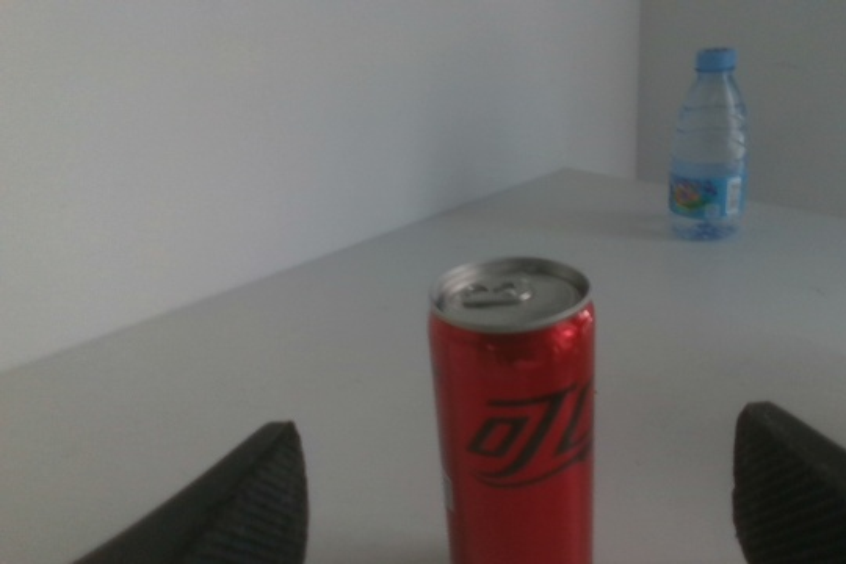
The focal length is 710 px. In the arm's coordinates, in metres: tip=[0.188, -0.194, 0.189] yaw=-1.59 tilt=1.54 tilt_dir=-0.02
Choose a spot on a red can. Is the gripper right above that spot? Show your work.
Red can: pixel (509, 392)
Where the gripper would land: below the image
Offset right in the image ≈ -0.002 m
Offset up in the image ≈ 0.078 m
Image right, in the arm's axes = (cos(yaw), sin(yaw)) = (cos(-1.59), sin(-1.59)) = (-0.019, -1.000)
Image up, in the arm's axes = (-sin(yaw), cos(yaw)) = (1.000, -0.019)
Move = offset right · image right + offset up · image up = -0.002 · (-0.019, -1.000) + 0.078 · (1.000, -0.019) = (0.078, 0.001) m
Target = tip + move = (0.188, -0.194) + (0.078, 0.001) = (0.266, -0.193) m
Length of the move = √(0.078² + 0.001²) = 0.078 m
Lined up (within 0.02 m)? 0.078 ≥ 0.02, so no
